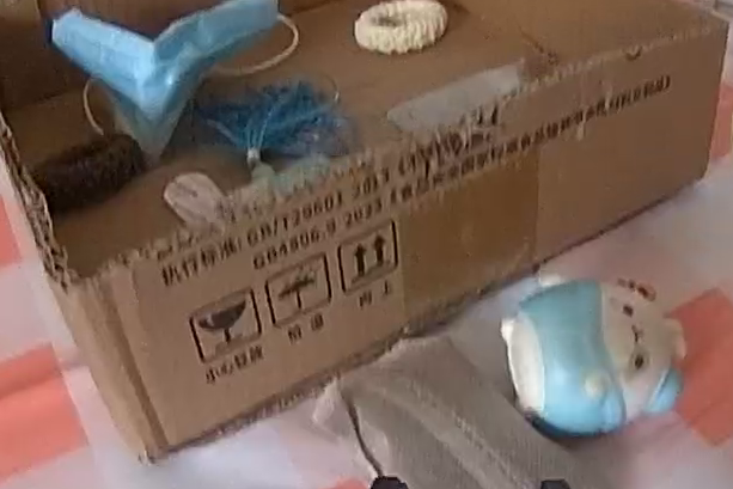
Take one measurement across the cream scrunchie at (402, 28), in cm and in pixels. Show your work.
Actual span ~ 4.9 cm
Opposite edges: (354, 35), (449, 16)
Span in pixels = sqrt((449 - 354)**2 + (35 - 16)**2) = 97 px
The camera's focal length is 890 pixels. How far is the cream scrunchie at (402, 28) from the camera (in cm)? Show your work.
Depth = focal length * actual span / span in pixels = 890 * 4.9 / 97 = 45.0 cm
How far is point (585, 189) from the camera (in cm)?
31.8
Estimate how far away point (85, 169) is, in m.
0.32
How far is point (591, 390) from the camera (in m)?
0.25
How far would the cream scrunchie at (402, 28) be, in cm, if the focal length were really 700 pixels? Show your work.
Depth = focal length * actual span / span in pixels = 700 * 4.9 / 97 = 35.4 cm
